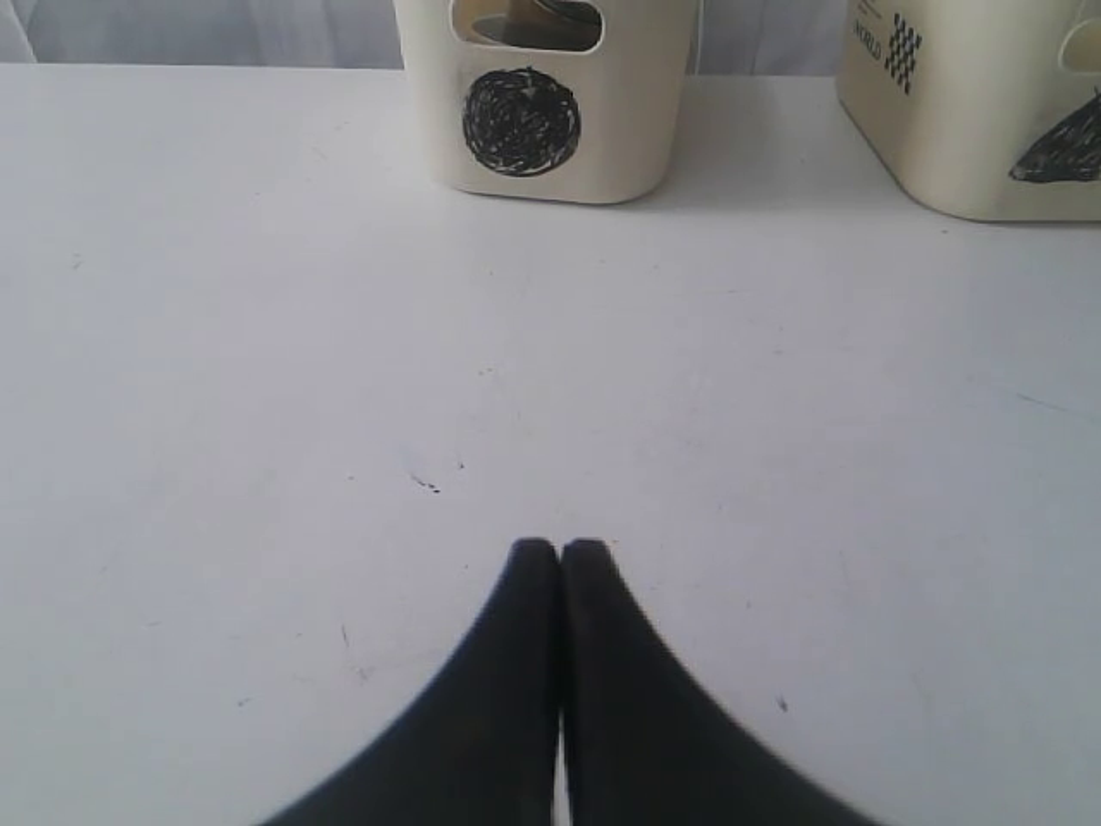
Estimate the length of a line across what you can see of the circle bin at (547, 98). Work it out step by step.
True size ≈ 14.8 cm
Edges: (415, 101), (678, 101)
Size in the image = 678 - 415 = 263 px
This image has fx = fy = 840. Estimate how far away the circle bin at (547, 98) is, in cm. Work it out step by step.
Distance from the camera = focal length × true size / size in the image = 840 × 14.8 / 263 = 47.3 cm
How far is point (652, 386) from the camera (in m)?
0.379
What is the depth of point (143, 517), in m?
0.312
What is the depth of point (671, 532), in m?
0.312
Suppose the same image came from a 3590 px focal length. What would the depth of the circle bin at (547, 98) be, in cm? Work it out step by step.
Distance from the camera = focal length × true size / size in the image = 3590 × 14.8 / 263 = 202.0 cm
